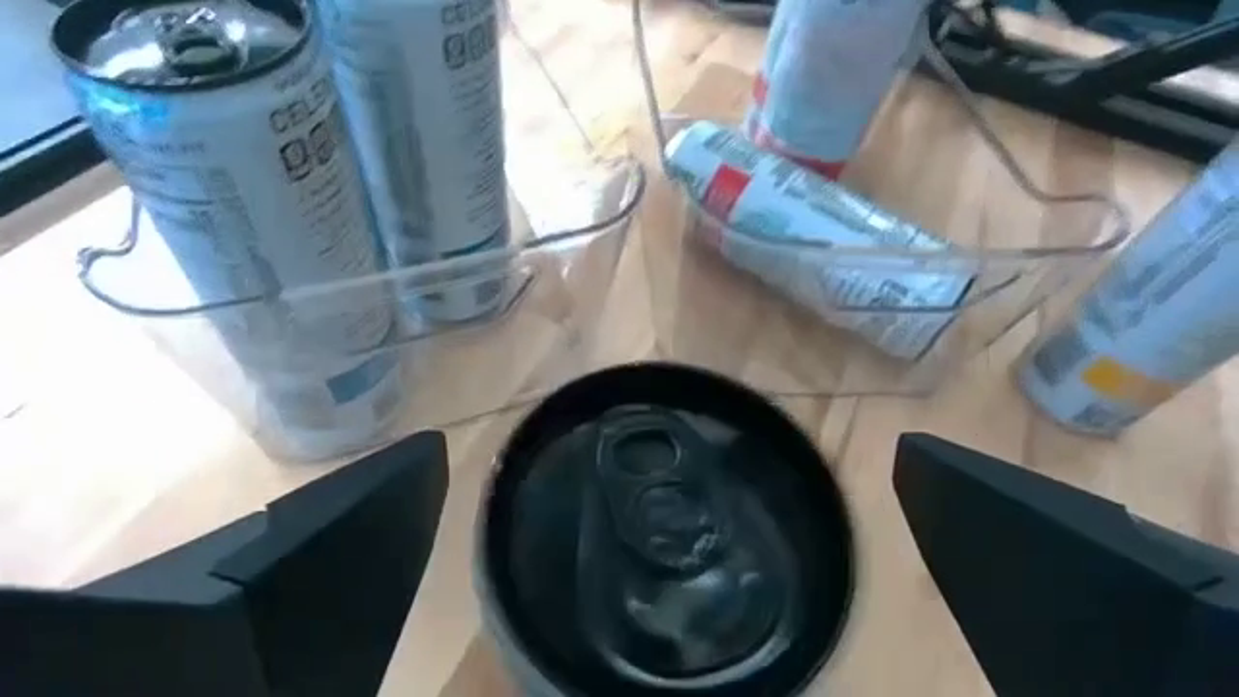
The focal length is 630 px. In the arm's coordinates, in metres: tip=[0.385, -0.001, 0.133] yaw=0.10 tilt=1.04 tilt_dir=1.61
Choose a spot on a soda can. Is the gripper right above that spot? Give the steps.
Soda can: at (841, 39)
Where the gripper would land: (613, 667)
Offset right in the image ≈ 0.095 m
Offset up in the image ≈ 0.249 m
Image right, in the arm's axes = (cos(yaw), sin(yaw)) = (cos(0.10), sin(0.10)) = (0.995, 0.100)
Image up, in the arm's axes = (-sin(yaw), cos(yaw)) = (-0.100, 0.995)
Move = offset right · image right + offset up · image up = 0.095 · (0.995, 0.100) + 0.249 · (-0.100, 0.995) = (0.070, 0.257) m
New position = tip + move = (0.385, -0.001) + (0.070, 0.257) = (0.455, 0.256) m
Distance to move = √(0.070² + 0.257²) = 0.266 m
Lined up (within 0.02 m)? 0.266 ≥ 0.02, so no
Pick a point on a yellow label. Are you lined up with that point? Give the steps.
Yellow label: at (1119, 384)
Where the gripper would land: (613, 667)
Offset right in the image ≈ 0.216 m
Offset up in the image ≈ 0.107 m
Image right, in the arm's axes = (cos(yaw), sin(yaw)) = (cos(0.10), sin(0.10)) = (0.995, 0.100)
Image up, in the arm's axes = (-sin(yaw), cos(yaw)) = (-0.100, 0.995)
Move = offset right · image right + offset up · image up = 0.216 · (0.995, 0.100) + 0.107 · (-0.100, 0.995) = (0.204, 0.128) m
New position = tip + move = (0.385, -0.001) + (0.204, 0.128) = (0.589, 0.127) m
Distance to move = √(0.204² + 0.128²) = 0.241 m
Lined up (within 0.02 m)? 0.241 ≥ 0.02, so no
